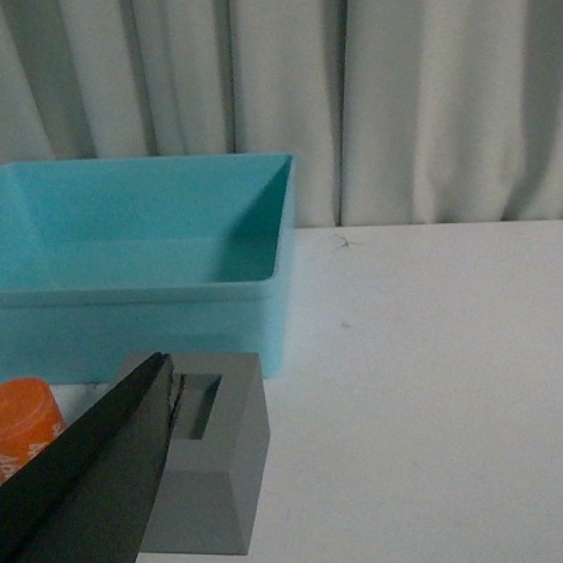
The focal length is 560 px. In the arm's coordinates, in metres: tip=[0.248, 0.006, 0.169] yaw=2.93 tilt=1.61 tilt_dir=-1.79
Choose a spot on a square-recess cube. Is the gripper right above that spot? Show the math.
Square-recess cube: at (215, 459)
Where the gripper would land: below the image
Offset right in the image ≈ -0.075 m
Offset up in the image ≈ 0.128 m
Image right, in the arm's axes = (cos(yaw), sin(yaw)) = (cos(2.93), sin(2.93)) = (-0.978, 0.210)
Image up, in the arm's axes = (-sin(yaw), cos(yaw)) = (-0.210, -0.978)
Move = offset right * image right + offset up * image up = -0.075 * (-0.978, 0.210) + 0.128 * (-0.210, -0.978) = (0.046, -0.141) m
Target = tip + move = (0.248, 0.006) + (0.046, -0.141) = (0.294, -0.135) m
Distance to move = sqrt(0.046^2 + (-0.141)^2) = 0.148 m
Lined up (within 0.02 m)? 0.148 >= 0.02, so no
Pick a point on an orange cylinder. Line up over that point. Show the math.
Orange cylinder: at (14, 426)
Where the gripper would land: below the image
Offset right in the image ≈ -0.194 m
Offset up in the image ≈ 0.153 m
Image right, in the arm's axes = (cos(yaw), sin(yaw)) = (cos(2.93), sin(2.93)) = (-0.978, 0.210)
Image up, in the arm's axes = (-sin(yaw), cos(yaw)) = (-0.210, -0.978)
Move = offset right * image right + offset up * image up = -0.194 * (-0.978, 0.210) + 0.153 * (-0.210, -0.978) = (0.158, -0.190) m
Target = tip + move = (0.248, 0.006) + (0.158, -0.190) = (0.406, -0.184) m
Distance to move = sqrt(0.158^2 + (-0.190)^2) = 0.247 m
Lined up before the move (within 0.02 m)? 0.247 >= 0.02, so no
